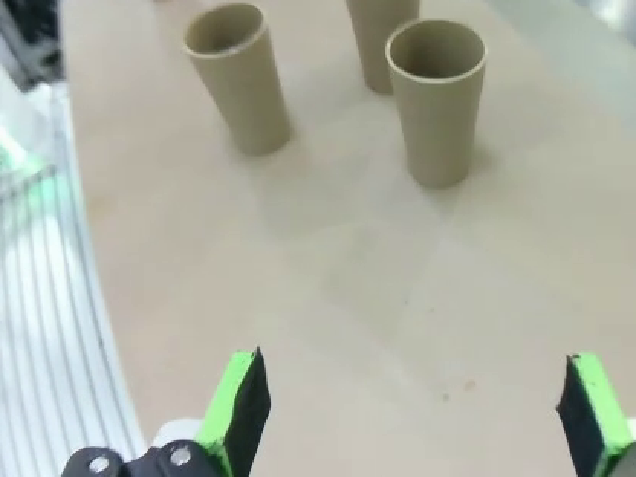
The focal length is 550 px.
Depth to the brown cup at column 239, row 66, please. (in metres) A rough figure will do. 0.50
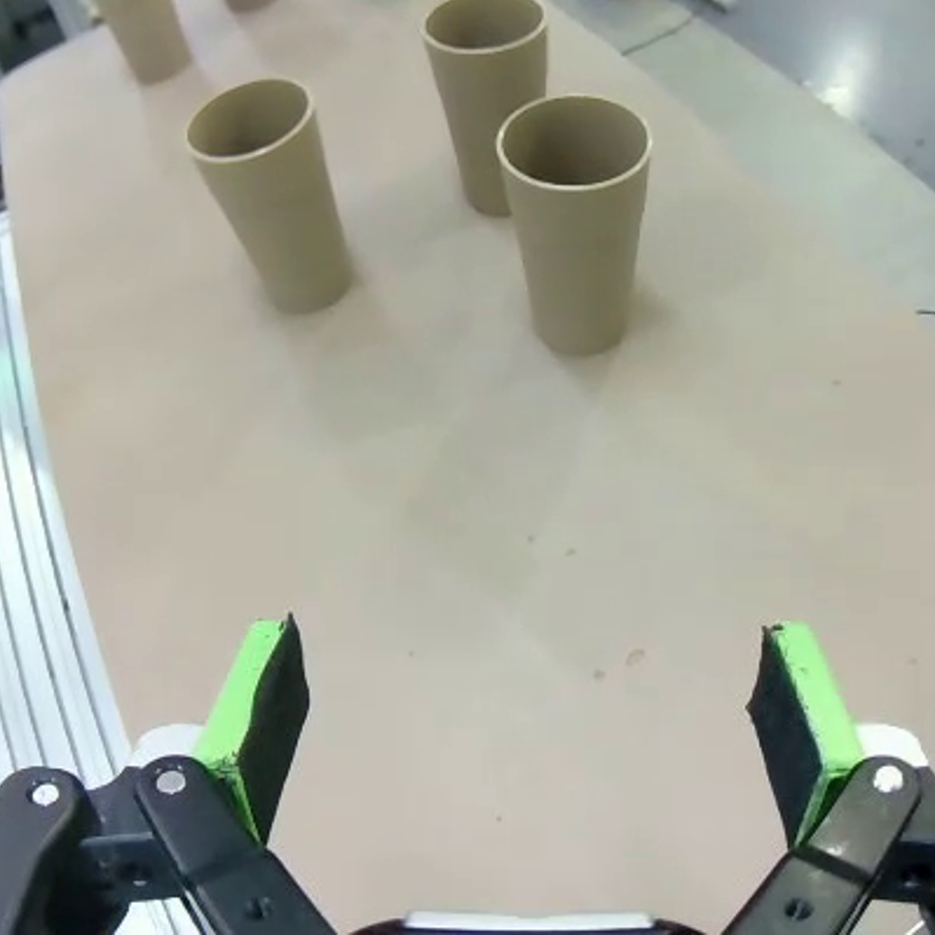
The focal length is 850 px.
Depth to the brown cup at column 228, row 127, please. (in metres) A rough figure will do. 0.54
